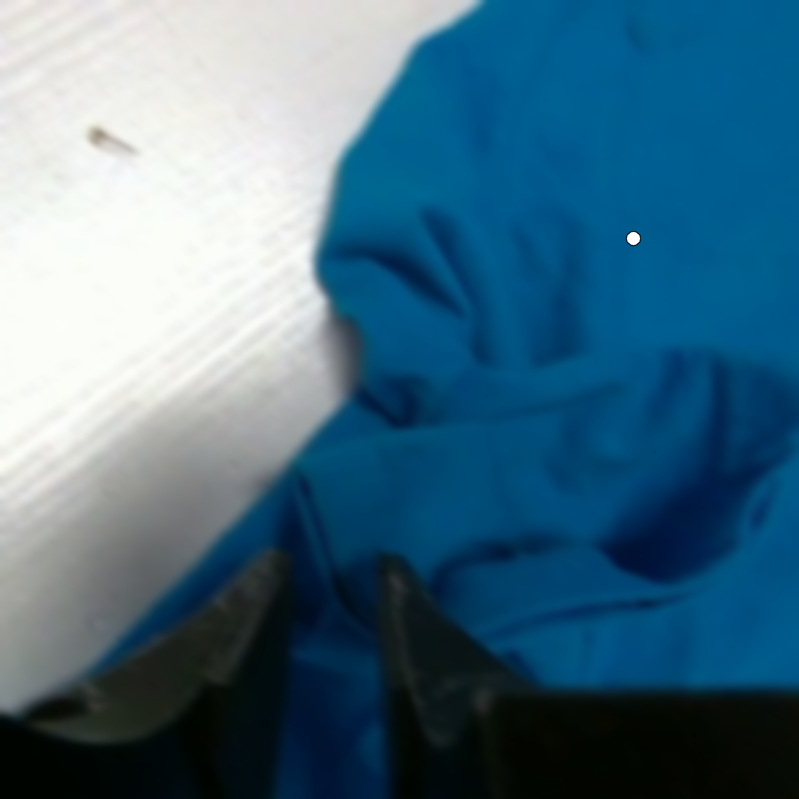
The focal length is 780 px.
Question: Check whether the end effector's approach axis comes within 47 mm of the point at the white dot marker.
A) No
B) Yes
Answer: A

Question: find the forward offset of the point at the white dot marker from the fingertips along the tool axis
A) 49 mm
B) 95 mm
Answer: B

